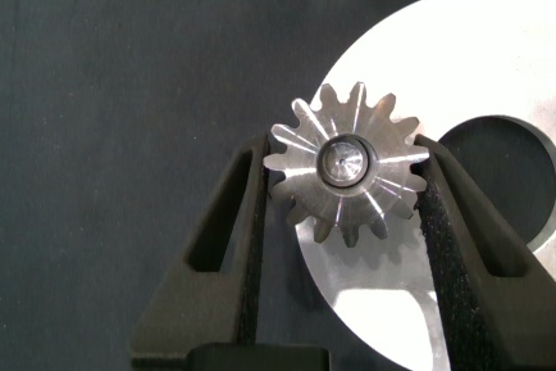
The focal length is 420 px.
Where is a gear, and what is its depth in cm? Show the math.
Position in the image: (349, 157)
Opposite edges: (328, 85), (362, 223)
Span in pixels = √((362 - 328)² + (223 - 85)²) = 142 px
Physical span ≈ 3.7 cm
Distance = focal length · physical span / span in pixels = 420 · 3.7 / 142 = 10.9 cm
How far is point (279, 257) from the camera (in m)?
0.151
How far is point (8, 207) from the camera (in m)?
0.154
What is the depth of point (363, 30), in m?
0.148
